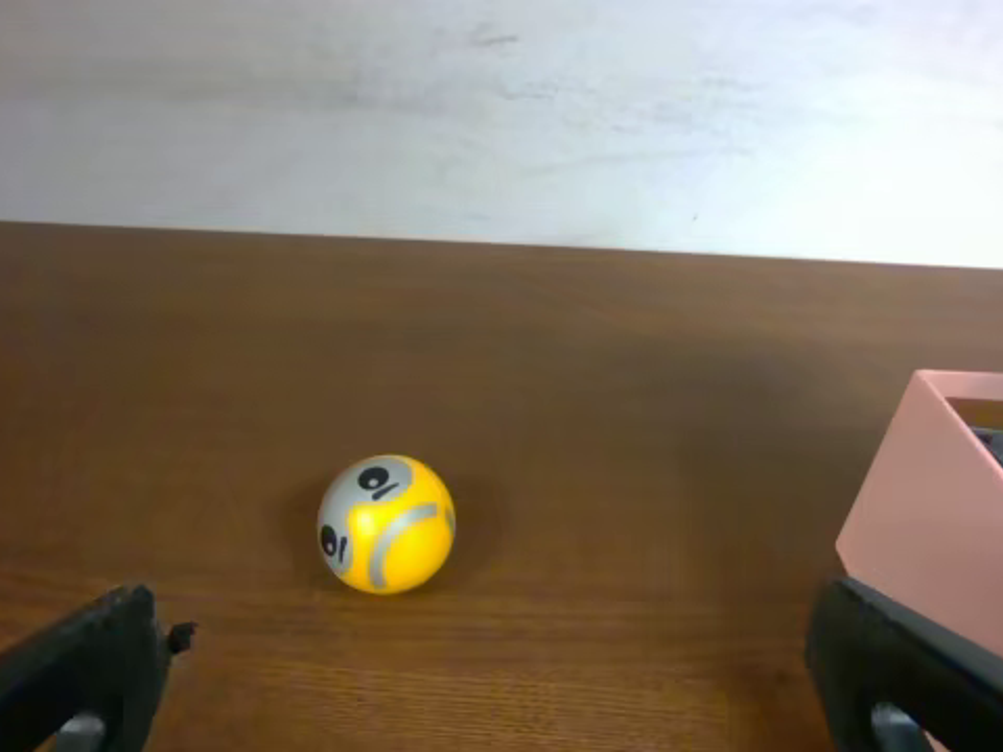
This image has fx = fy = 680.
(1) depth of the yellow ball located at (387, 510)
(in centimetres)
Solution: 27.4
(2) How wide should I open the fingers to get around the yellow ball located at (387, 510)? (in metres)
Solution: 0.057
